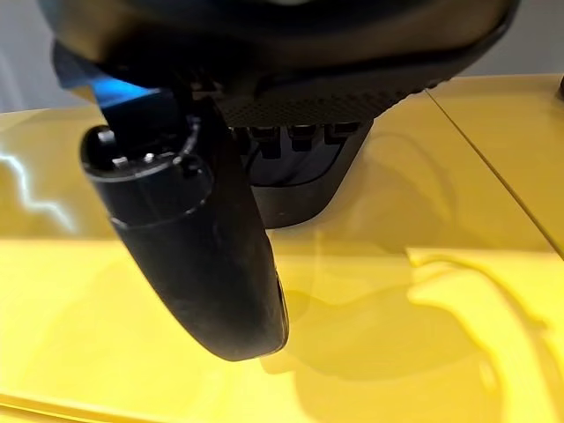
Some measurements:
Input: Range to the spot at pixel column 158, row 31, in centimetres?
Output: 4.7 cm
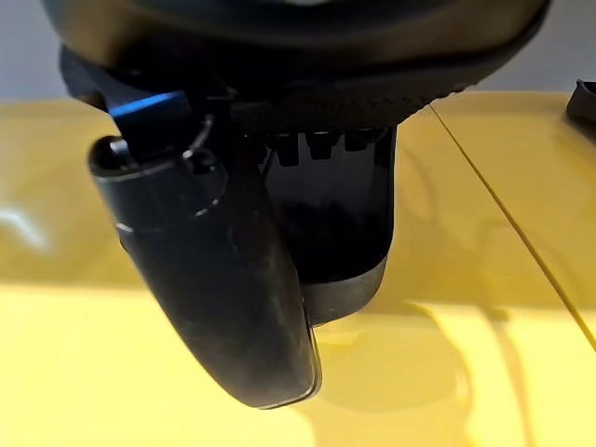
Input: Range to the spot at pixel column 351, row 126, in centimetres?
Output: 7.1 cm
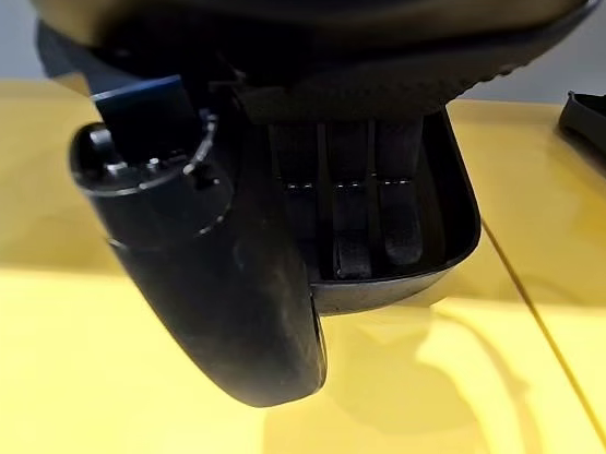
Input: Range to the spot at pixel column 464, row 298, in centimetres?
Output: 17.3 cm
